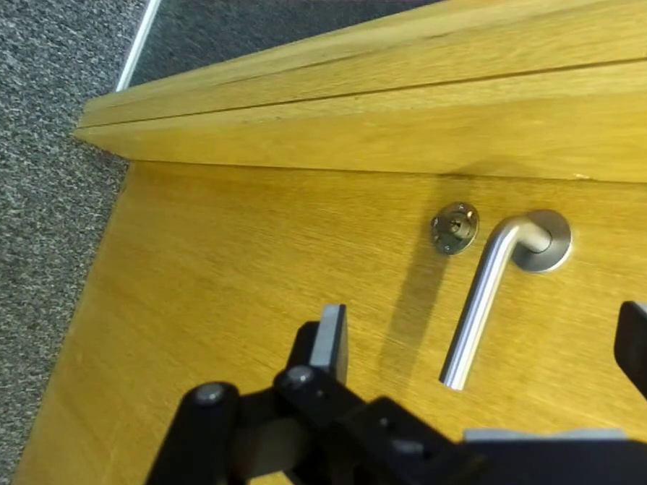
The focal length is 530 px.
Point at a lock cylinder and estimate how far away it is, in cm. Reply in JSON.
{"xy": [455, 228], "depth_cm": 42.5}
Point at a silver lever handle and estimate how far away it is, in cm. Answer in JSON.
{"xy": [479, 311], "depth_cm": 33.6}
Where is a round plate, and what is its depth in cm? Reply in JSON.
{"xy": [557, 245], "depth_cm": 36.7}
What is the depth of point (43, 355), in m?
1.101
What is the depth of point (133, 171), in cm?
112.0
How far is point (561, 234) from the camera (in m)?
0.368
